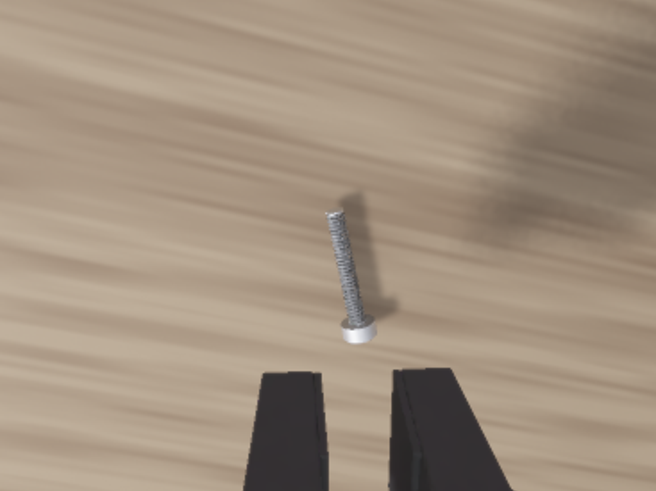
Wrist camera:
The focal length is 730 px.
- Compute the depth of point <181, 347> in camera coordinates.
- Approx. 0.161 metres
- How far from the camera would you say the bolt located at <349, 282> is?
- Approx. 0.156 metres
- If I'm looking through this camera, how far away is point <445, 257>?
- Approx. 0.164 metres
